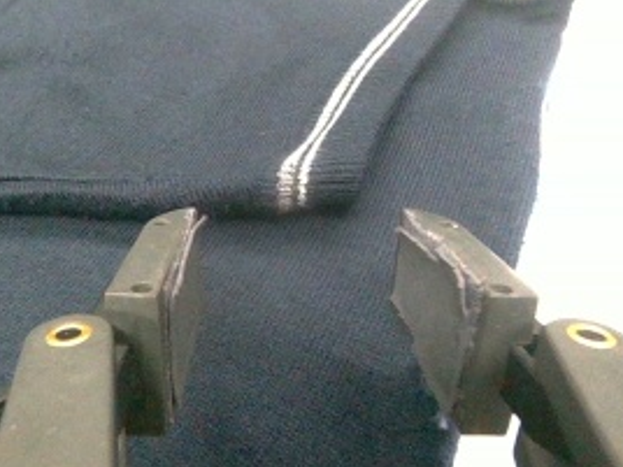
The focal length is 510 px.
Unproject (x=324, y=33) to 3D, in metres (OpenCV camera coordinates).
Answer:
(0.005, -0.090, 0.230)

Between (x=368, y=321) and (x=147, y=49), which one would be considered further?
(x=147, y=49)

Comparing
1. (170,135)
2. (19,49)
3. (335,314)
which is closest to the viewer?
(335,314)

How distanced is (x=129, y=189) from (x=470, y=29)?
6.70 inches

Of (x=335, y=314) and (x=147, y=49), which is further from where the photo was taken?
(x=147, y=49)

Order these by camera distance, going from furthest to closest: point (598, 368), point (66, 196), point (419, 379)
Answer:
point (66, 196), point (419, 379), point (598, 368)

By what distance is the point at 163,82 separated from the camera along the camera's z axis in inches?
7.96

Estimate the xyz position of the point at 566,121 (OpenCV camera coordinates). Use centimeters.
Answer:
(9.2, -4.1, 19.5)

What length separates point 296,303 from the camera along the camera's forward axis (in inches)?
5.26

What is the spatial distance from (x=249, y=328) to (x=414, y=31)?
16.2 cm

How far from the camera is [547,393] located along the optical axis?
67 mm

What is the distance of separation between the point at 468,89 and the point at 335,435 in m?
0.146

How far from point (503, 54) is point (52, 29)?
20.5cm

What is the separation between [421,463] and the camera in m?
0.112

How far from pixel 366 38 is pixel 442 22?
33 mm

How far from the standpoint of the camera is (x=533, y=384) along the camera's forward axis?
0.071m

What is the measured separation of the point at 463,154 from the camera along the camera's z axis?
0.178 metres

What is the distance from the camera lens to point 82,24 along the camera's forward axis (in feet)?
0.760

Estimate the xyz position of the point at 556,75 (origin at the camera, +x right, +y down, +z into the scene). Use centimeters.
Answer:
(9.8, -6.4, 21.4)

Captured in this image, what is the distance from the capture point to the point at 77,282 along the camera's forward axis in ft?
0.425

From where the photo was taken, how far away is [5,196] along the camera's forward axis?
147 millimetres

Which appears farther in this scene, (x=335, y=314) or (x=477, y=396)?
(x=335, y=314)

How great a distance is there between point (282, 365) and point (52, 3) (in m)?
0.231
